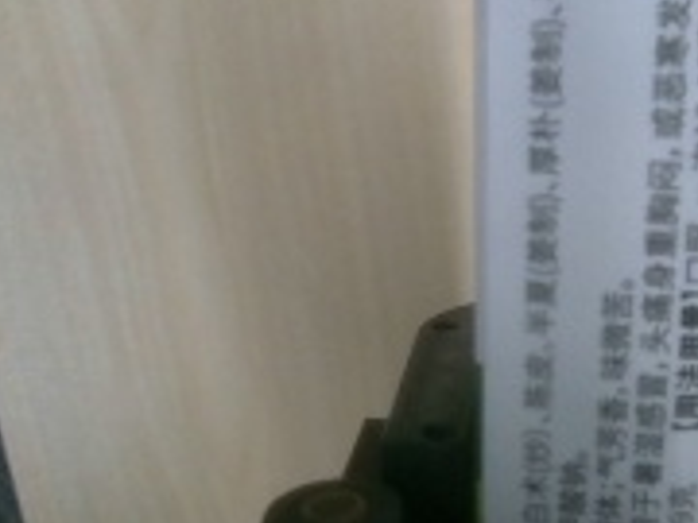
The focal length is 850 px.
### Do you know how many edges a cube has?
Twelve edges

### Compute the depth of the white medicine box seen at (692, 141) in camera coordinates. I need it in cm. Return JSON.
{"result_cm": 5.7}

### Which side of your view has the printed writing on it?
The printed writing is on the right side.

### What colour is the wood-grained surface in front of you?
Light beige

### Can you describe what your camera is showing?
A pale object printed with Chinese text turned sideways is on the right, with a dark mechanical part beside it and a light wood-grained surface behind.

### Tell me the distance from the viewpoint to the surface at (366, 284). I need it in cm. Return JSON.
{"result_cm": 25.0}

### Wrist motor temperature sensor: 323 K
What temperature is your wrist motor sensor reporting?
323 K

